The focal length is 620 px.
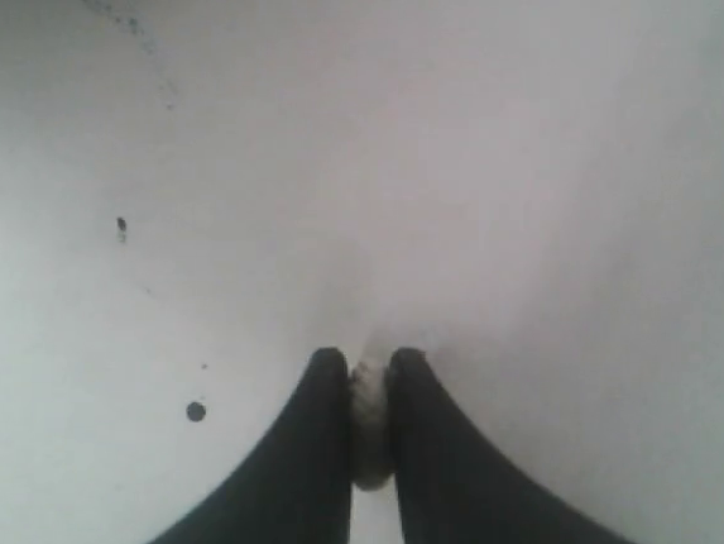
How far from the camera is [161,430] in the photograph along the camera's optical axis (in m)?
0.140

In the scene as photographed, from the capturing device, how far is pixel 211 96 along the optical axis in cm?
13.4

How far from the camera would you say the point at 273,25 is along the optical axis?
5.26 inches

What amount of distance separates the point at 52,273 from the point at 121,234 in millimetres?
17

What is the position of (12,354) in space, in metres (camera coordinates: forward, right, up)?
(0.138, -0.076, -0.018)

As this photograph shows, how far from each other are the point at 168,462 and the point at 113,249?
0.048 m

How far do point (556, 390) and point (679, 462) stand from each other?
3.2 cm

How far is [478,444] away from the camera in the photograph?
0.273 feet

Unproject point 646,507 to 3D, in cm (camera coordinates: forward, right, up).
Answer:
(14.6, 6.4, -5.3)

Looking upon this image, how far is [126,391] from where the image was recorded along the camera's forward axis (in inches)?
5.47

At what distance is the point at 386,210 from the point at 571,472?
0.072m

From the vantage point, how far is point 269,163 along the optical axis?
0.136 meters

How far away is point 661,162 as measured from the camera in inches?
5.55

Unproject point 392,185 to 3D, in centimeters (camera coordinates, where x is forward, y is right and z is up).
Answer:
(13.8, 0.7, 1.9)

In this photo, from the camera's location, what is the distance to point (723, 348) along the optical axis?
145mm

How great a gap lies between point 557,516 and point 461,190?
0.277 ft

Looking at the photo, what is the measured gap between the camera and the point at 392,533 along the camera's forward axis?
0.468ft

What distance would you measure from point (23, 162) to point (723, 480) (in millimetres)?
171
